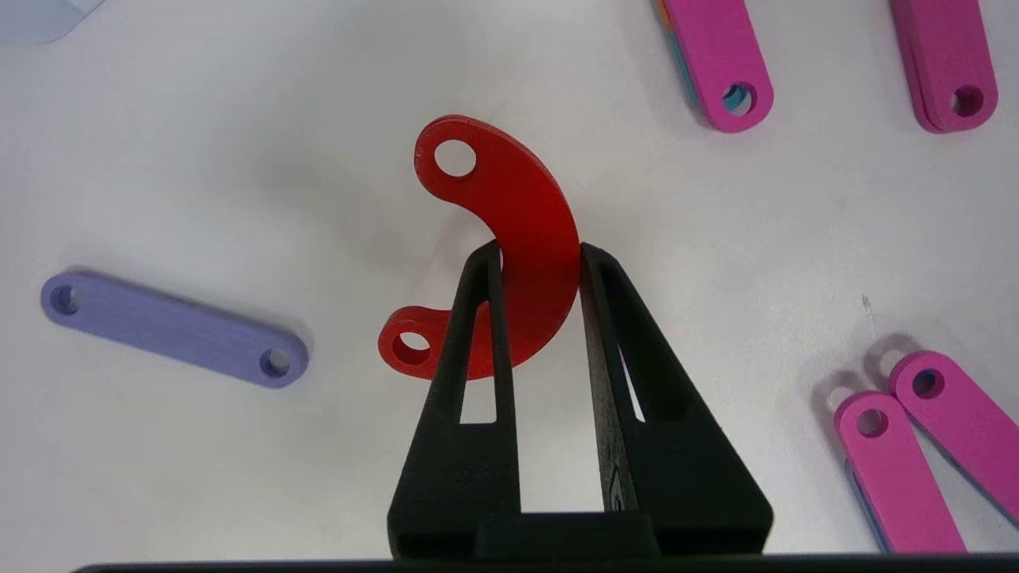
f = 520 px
If the arms must not cross, with one working from the image's left and the other from its right, which object goes to the right arm, the red C-shaped curve or the short purple strip?
the red C-shaped curve
If you sort the red C-shaped curve and the short purple strip by negative x ascending, which is at index 0, the short purple strip or the red C-shaped curve?
the red C-shaped curve
